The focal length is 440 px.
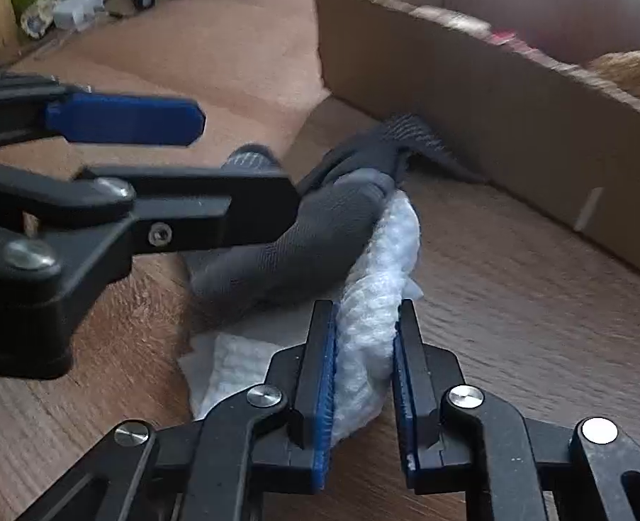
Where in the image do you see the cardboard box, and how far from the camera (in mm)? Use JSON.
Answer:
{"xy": [616, 160], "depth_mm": 114}

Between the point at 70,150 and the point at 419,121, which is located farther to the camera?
the point at 70,150

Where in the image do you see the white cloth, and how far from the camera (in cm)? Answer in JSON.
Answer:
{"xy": [375, 302], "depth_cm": 10.7}

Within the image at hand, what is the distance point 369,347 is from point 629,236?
0.110m

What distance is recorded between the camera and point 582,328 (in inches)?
5.36

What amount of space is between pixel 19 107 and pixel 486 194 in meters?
0.184

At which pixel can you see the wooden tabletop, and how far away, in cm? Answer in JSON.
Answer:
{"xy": [616, 323], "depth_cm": 13.4}

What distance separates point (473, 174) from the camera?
0.570 ft

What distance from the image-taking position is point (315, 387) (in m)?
0.087

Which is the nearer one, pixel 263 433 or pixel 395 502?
pixel 263 433

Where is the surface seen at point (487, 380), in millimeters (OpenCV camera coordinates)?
(53, 40, 132)

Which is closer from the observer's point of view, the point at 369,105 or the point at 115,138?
the point at 115,138

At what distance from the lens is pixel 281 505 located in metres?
0.117

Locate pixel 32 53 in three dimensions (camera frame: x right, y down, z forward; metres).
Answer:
(-0.261, -0.168, 0.293)

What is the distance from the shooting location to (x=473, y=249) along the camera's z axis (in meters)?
0.160

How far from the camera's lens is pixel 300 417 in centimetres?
7.9

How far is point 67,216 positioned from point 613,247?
0.176 metres

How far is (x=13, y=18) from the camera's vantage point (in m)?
0.285

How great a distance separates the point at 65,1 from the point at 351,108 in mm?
314

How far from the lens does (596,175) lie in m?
0.126
